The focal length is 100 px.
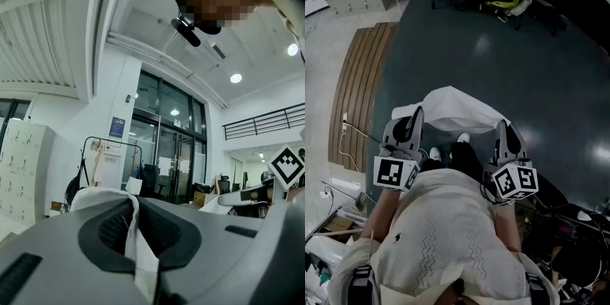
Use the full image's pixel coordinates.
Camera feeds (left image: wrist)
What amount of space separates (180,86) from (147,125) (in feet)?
8.24

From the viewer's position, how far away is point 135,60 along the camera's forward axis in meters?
2.48

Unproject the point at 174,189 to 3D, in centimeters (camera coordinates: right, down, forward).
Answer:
(73.5, 121.3, 322.3)

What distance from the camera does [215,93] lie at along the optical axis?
4.08 meters

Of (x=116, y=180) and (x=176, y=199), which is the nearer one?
(x=116, y=180)

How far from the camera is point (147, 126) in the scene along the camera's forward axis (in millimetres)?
2994

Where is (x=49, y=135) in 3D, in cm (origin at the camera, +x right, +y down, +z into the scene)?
(-180.3, -29.9, 118.2)

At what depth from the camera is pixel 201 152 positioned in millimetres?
4346

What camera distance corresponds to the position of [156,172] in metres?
2.88

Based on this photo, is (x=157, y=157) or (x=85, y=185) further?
(x=157, y=157)

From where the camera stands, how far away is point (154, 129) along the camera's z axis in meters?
3.10

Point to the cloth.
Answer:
(140,246)

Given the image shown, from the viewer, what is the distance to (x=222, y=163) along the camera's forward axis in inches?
181.17

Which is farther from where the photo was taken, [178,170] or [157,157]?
[178,170]

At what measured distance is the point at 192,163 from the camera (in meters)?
3.77

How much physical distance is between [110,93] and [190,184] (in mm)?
3926

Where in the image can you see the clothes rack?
(113, 155)

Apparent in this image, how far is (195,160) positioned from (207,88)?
3306 millimetres

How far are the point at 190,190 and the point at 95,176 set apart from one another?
347.5 cm
